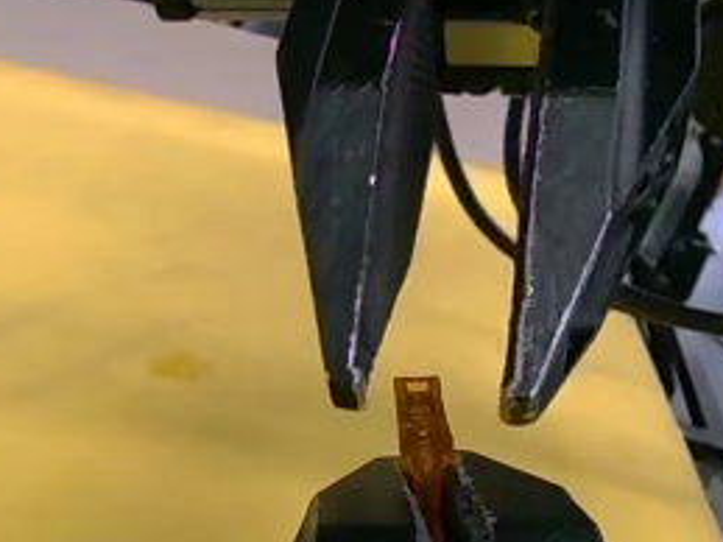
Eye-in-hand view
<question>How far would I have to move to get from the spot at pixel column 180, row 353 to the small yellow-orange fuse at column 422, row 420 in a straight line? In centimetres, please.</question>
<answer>24.4</answer>
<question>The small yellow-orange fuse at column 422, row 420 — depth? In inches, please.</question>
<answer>3.7</answer>
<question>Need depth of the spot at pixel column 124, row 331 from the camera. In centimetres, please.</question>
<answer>33.4</answer>
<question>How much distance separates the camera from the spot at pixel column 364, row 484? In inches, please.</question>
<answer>3.4</answer>
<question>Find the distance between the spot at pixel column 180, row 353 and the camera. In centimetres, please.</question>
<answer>32.9</answer>
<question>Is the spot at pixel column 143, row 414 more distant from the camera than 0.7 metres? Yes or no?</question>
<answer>no</answer>
